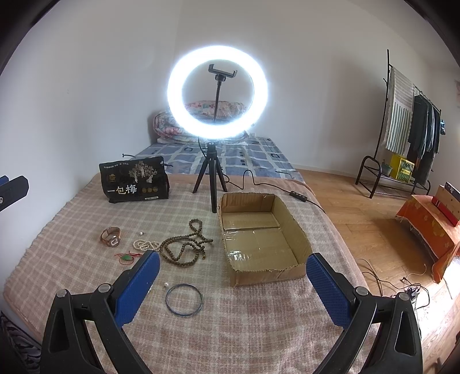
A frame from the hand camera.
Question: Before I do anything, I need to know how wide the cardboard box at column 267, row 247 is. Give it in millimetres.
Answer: about 185 mm

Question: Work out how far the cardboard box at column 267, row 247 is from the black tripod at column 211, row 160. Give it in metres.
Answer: about 0.290 m

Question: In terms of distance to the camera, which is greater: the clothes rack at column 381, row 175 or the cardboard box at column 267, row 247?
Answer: the clothes rack

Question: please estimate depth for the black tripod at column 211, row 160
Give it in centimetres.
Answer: about 51.0 cm

